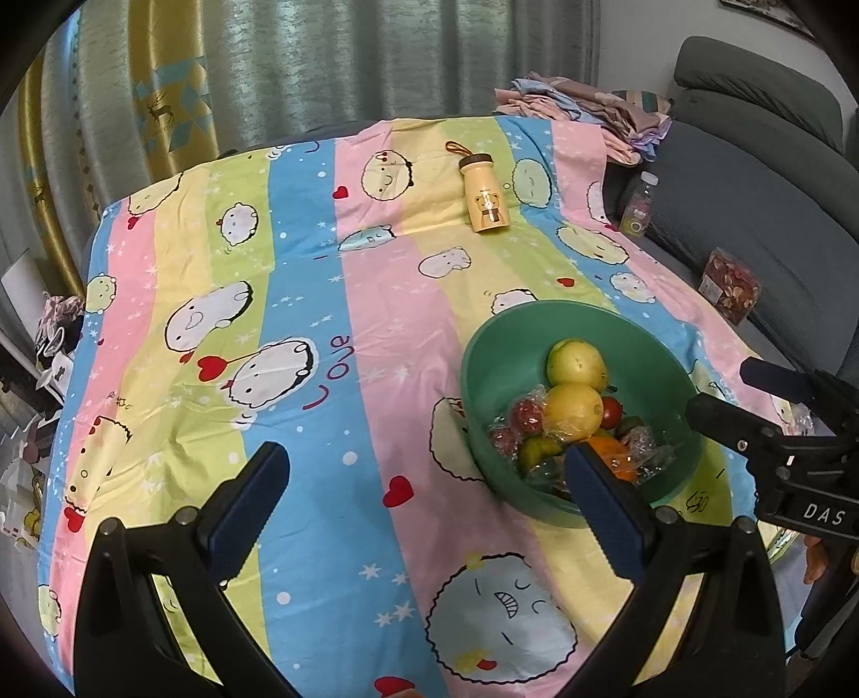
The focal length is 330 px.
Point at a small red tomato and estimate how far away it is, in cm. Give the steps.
Position in the image: (526, 415)
Edge pixels: (525, 436), (527, 398)
Apparent size = sqrt((527 - 525)**2 + (436 - 398)**2) = 38 px
True size ~ 3.0 cm
Depth = focal length * true size / apparent size = 330 * 3.0 / 38 = 26.1 cm
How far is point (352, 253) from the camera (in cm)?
51.4
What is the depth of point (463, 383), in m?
0.22
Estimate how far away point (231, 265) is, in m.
0.50
